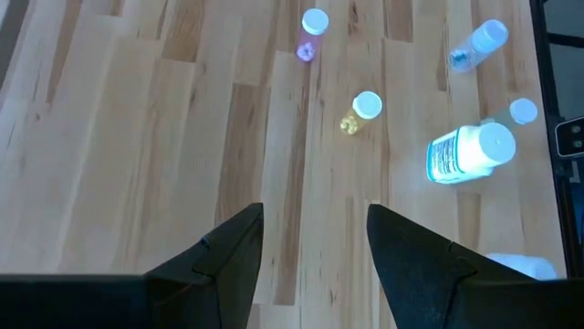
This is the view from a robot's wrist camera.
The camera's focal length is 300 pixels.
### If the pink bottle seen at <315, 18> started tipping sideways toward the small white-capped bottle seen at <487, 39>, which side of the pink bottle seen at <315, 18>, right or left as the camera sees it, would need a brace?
Right.

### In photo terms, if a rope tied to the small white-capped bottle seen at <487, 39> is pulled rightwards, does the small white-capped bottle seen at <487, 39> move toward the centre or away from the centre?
Away from the centre.

